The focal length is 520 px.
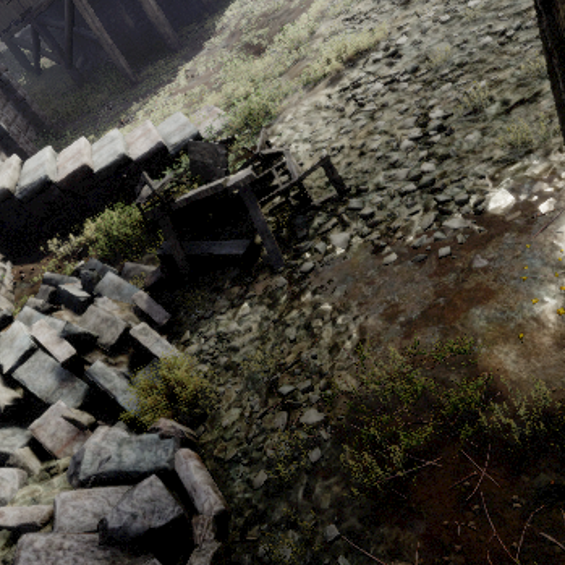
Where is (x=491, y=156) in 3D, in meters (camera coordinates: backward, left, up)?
(-5.63, -2.20, 1.34)

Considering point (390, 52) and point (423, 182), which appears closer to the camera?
point (423, 182)

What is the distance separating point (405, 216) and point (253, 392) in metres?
2.48

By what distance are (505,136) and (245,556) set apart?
4.74 metres

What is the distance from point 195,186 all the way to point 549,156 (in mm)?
5471

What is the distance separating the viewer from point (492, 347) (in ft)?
13.2

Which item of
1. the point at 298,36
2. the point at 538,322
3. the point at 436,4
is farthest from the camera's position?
the point at 298,36

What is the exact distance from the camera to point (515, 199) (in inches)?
197

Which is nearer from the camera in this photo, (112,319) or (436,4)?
(112,319)

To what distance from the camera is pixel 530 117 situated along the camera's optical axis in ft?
18.9

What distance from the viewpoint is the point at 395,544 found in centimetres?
336

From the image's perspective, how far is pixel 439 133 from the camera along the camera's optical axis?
6.44m

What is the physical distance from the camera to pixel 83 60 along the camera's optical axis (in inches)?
945

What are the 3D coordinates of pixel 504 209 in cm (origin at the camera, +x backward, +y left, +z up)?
(-498, -207, 68)

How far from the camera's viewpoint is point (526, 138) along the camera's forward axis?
5.39 m

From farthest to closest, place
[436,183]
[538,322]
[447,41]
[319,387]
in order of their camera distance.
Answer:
[447,41] > [436,183] > [319,387] > [538,322]

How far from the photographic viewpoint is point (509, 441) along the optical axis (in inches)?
137

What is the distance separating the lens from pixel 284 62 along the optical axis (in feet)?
38.6

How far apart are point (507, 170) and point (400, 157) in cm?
147

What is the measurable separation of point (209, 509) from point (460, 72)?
20.8ft

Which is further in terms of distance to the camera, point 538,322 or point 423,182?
point 423,182

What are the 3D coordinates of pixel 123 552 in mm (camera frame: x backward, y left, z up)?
(-3810, 1191, -2021)

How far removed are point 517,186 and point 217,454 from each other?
3.77 m
